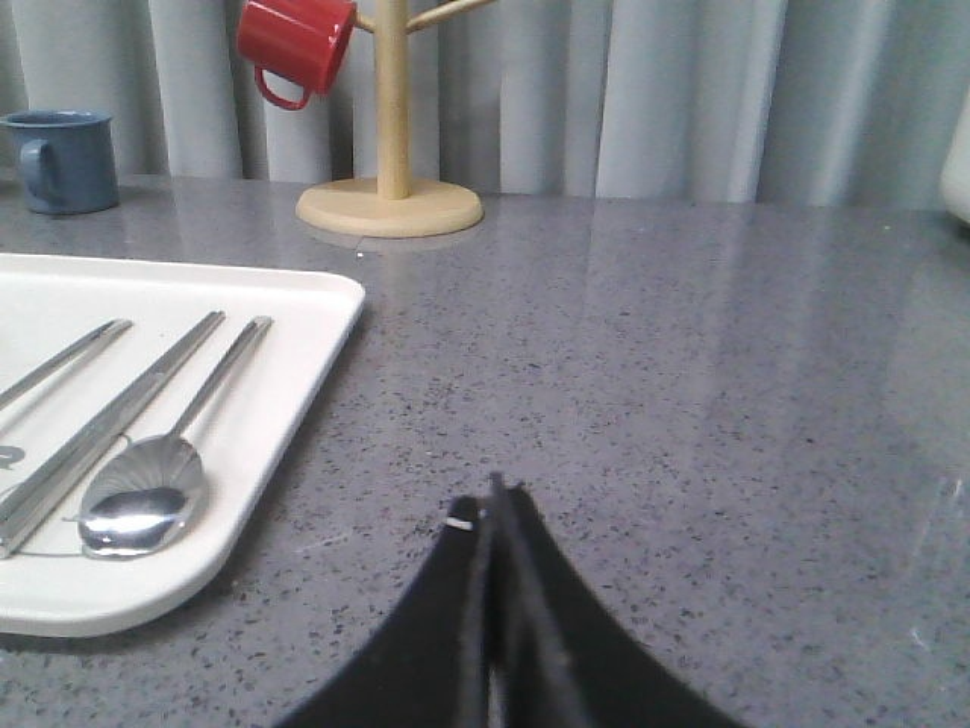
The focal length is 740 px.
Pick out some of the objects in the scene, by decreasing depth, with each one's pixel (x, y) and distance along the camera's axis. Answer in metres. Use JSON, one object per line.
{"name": "wooden mug rack", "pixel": [393, 203], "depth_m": 0.612}
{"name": "blue mug", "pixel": [65, 163], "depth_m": 0.573}
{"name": "red mug", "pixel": [305, 43], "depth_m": 0.559}
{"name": "gray metal utensil", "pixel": [108, 331], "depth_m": 0.379}
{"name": "white tray", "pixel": [241, 434], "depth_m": 0.300}
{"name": "gray metal utensil", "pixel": [29, 502], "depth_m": 0.254}
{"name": "metal spoon", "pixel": [147, 495], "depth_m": 0.253}

